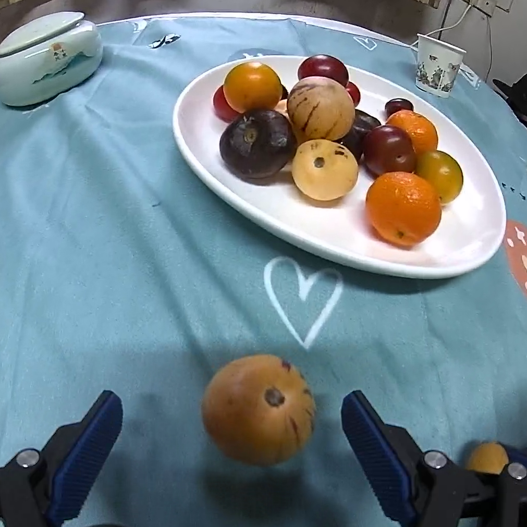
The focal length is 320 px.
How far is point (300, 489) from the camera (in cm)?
12.3
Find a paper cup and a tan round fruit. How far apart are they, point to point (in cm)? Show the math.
Paper cup: at (440, 71), depth ≈ 26.2 cm
Tan round fruit: at (258, 403), depth ≈ 10.7 cm
Offset across the image ≈ 43.1 cm
Depth offset = 26.2 - 10.7 = 15.5 cm
Distance = sqrt(offset across the image^2 + depth offset^2) = sqrt(43.1^2 + 15.5^2) = 45.8 cm
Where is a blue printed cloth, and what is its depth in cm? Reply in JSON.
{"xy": [93, 268], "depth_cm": 16.2}
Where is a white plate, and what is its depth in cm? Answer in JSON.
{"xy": [469, 235], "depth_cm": 17.1}
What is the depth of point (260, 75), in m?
0.16
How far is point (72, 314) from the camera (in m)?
0.15
